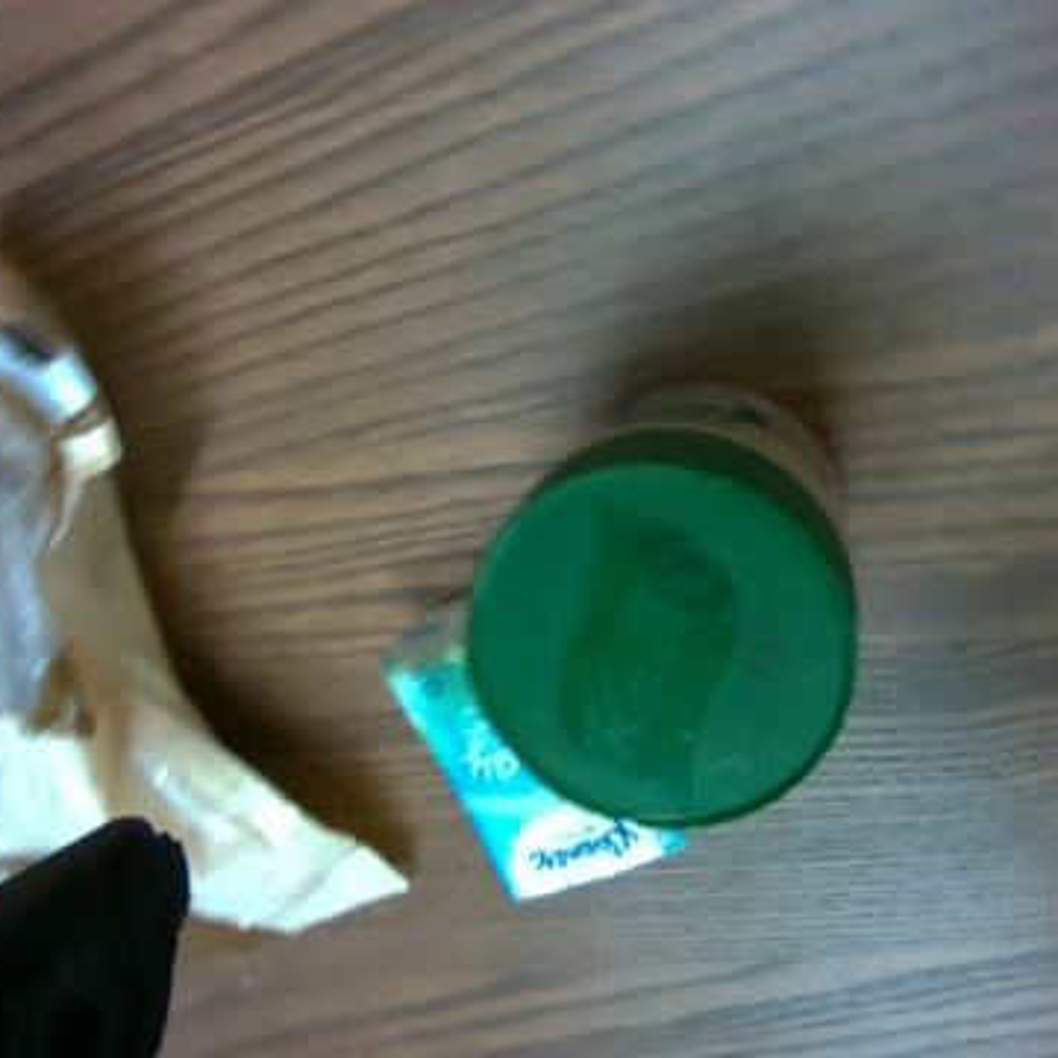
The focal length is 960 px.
Give me the range from the camera to the green lid at x=665, y=603. In cm, please.
Answer:
15.4
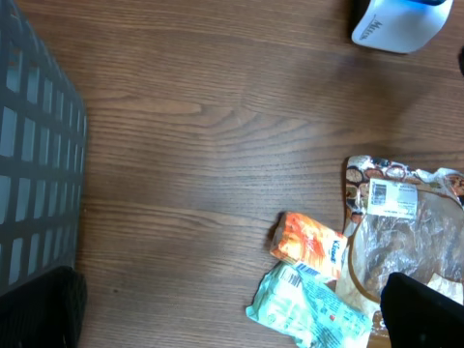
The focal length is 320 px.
Give me the range from the camera to the white printed label at x=391, y=203. In cm, please.
Answer:
34.1
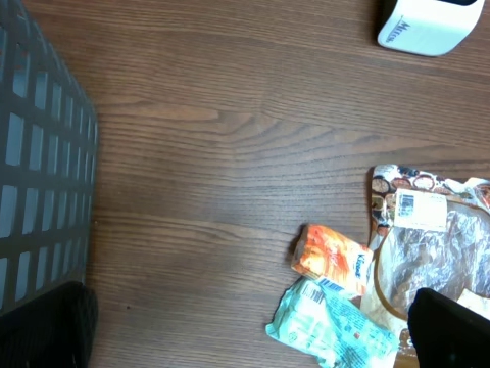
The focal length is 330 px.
Give me the range from the camera to the white printed label at x=423, y=210. In cm, please.
Answer:
34.1
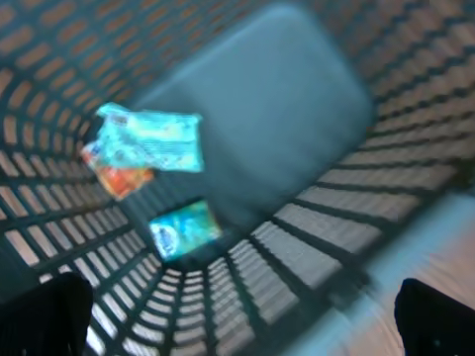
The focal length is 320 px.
Give me the range from the camera to the teal packet at x=185, y=228. In cm, please.
Answer:
38.2
